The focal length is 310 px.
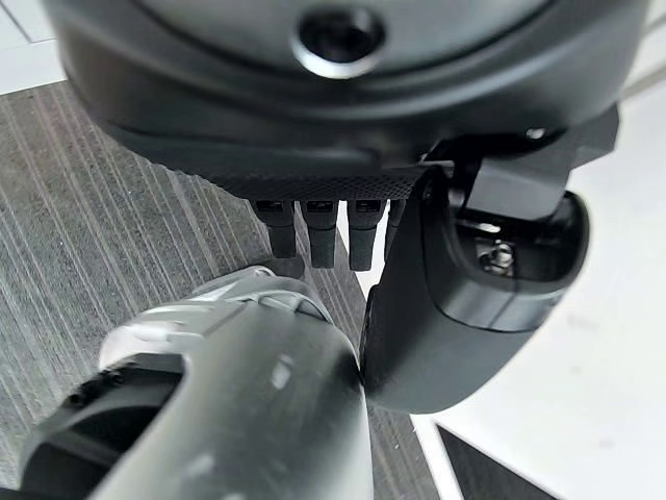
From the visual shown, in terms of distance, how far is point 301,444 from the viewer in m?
0.089

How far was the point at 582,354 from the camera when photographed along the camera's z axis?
0.939 feet

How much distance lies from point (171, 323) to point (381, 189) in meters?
0.117

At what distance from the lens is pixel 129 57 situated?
45 mm

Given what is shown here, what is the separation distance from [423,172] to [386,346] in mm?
45

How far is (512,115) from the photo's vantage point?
0.170 feet

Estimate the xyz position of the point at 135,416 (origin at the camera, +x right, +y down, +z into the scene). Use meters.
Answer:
(-0.052, 0.037, 0.077)

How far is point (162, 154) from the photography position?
0.212 feet

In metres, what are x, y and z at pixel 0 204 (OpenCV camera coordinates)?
(-0.555, -0.094, 0.496)

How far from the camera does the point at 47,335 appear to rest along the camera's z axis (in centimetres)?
52.2

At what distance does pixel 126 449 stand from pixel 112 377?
33mm

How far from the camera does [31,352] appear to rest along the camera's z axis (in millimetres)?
515

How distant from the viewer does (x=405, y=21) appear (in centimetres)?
4.2

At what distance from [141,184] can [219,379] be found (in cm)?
59.2

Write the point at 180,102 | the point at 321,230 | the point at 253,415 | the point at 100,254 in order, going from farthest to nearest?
the point at 100,254 > the point at 321,230 > the point at 253,415 > the point at 180,102

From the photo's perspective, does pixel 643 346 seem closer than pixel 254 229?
Yes

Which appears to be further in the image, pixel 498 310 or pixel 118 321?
pixel 118 321

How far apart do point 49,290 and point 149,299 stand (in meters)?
0.148

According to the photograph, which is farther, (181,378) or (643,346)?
(643,346)

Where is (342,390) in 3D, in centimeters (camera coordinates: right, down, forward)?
(-0.2, 4.7, 11.6)

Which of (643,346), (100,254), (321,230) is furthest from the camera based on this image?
(100,254)

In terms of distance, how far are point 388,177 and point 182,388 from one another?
90 mm

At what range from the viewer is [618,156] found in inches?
8.04
